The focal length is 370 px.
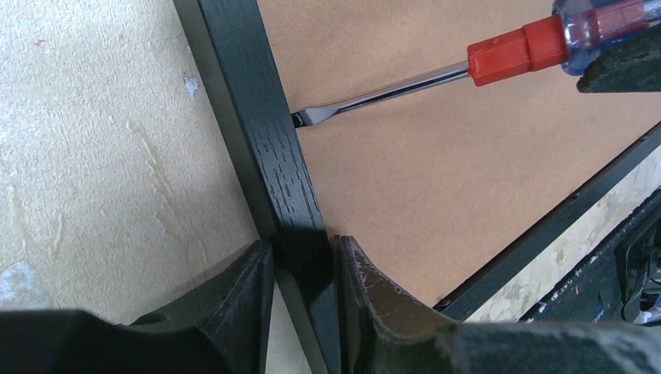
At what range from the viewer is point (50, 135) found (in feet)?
0.358

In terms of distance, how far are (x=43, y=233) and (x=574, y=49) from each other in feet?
0.512

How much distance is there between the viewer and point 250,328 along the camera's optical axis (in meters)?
0.089

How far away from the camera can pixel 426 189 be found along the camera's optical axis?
18.5 cm

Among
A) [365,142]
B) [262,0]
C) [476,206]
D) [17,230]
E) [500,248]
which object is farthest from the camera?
[500,248]

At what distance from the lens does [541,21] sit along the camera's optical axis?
0.290 feet

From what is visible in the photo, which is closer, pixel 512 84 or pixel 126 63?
pixel 126 63

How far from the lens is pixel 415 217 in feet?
0.605

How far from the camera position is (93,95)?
11.3 cm

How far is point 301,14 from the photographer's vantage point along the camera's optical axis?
13.5cm

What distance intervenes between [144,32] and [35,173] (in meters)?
0.056

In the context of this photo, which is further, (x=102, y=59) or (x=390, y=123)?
(x=390, y=123)

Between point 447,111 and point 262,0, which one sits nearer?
point 262,0

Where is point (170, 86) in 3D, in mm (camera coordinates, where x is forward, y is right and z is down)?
(125, -55, -35)

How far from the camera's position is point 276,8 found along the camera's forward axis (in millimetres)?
131

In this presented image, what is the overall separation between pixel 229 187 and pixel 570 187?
251 millimetres

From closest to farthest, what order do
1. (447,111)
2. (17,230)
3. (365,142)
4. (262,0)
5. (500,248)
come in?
(17,230) → (262,0) → (365,142) → (447,111) → (500,248)

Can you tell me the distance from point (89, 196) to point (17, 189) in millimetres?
18

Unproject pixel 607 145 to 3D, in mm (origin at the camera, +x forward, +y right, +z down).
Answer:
(294, 222, -33)

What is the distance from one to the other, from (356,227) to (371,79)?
0.213 ft

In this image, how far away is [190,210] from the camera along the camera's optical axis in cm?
13.5

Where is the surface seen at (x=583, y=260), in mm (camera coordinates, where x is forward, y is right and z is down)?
(342, 235, 69)

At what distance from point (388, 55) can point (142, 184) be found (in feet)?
0.365
